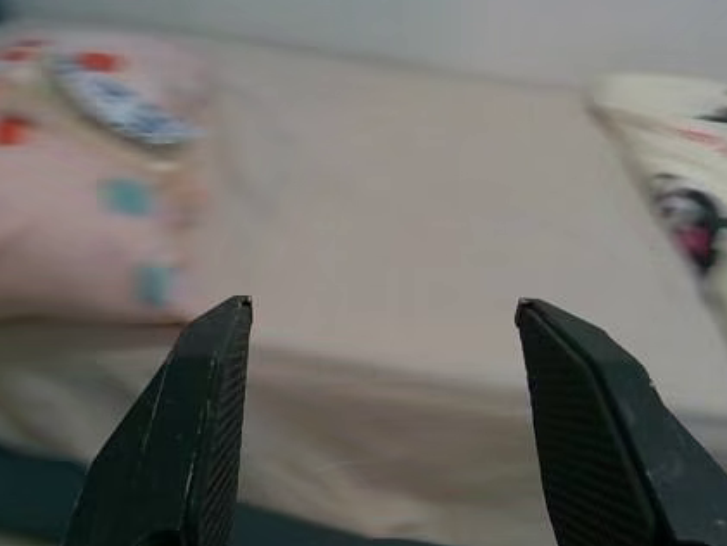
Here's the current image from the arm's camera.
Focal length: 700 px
[request] The point at (696, 304) or the point at (377, 182): which one is farther away from the camera? Format: JSON
[reply] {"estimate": "point at (377, 182)"}
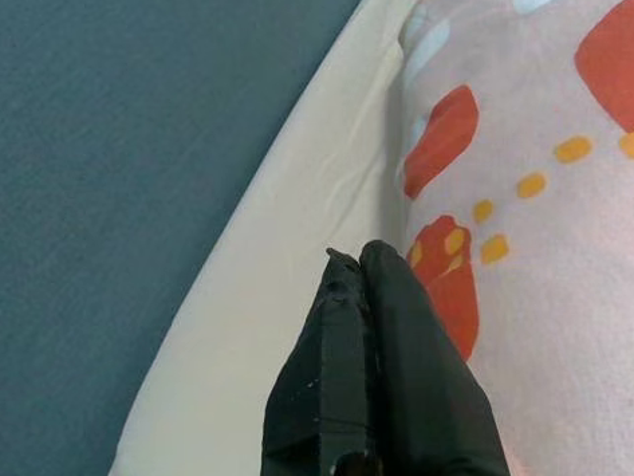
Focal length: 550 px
[request] The point at (325, 323) or the point at (219, 323): which one is farther away from the camera? Format: JSON
[reply] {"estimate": "point at (219, 323)"}
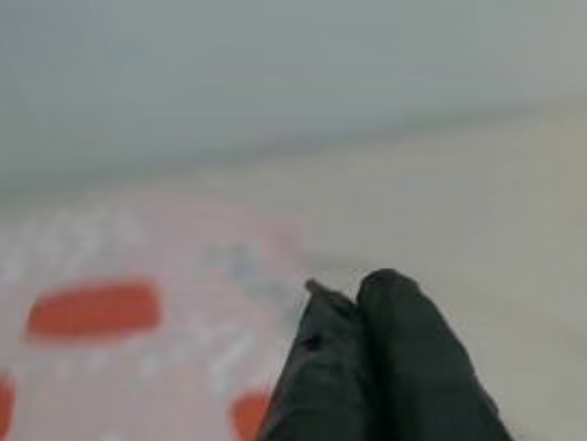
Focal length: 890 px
[request] The point at (99, 273) or the point at (90, 3): which one is farther away from the camera? Format: JSON
[reply] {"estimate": "point at (90, 3)"}
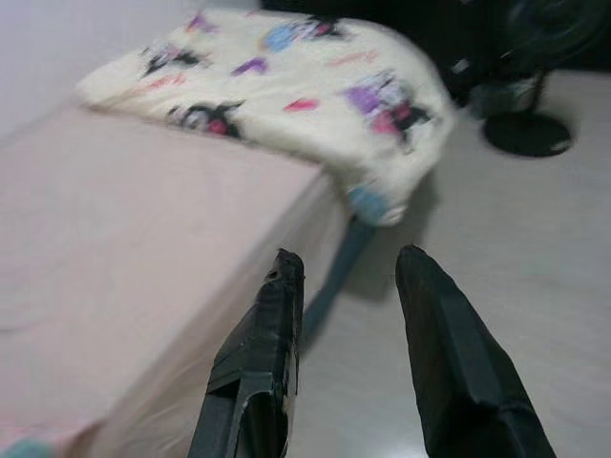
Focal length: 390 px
[request] The point at (253, 180) or the point at (396, 100): which one is farther away from the camera? Format: JSON
[reply] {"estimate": "point at (396, 100)"}
